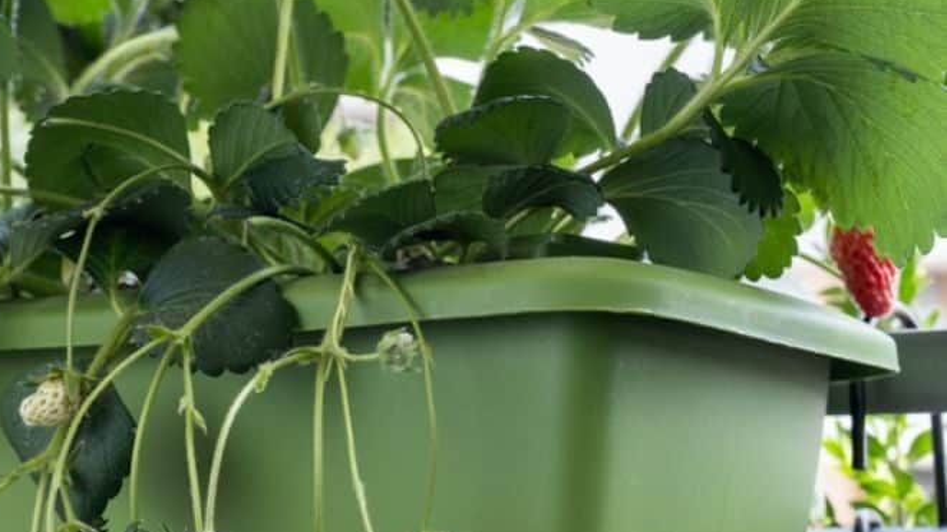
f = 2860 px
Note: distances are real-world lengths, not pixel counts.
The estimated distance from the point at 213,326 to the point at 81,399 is 37 mm.
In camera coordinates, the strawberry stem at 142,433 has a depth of 649 mm.
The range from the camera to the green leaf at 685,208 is 670 mm.
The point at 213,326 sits 646 mm from the camera.
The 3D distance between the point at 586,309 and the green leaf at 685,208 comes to 77 mm.
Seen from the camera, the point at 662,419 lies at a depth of 633 mm.
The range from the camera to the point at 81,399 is 659 mm.
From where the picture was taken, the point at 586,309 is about 605 mm away.
